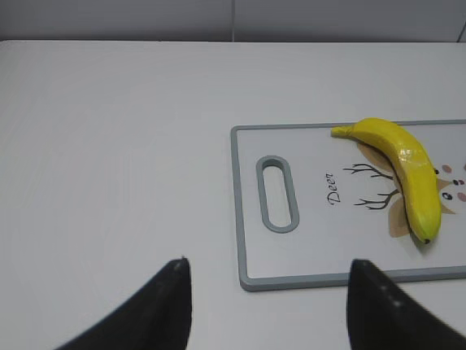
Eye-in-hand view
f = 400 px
(1) If the hand keeps moving straight where it points, how far until the fingertips are level with the banana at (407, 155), in centimetres?
Solution: ~33.1 cm
(2) Side offset from my fingertips to the banana, in centimetres?
Solution: 15.9 cm right
(3) Is the board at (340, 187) positioned less than 20 cm from the arm's fingertips? Return a boolean.
Solution: false
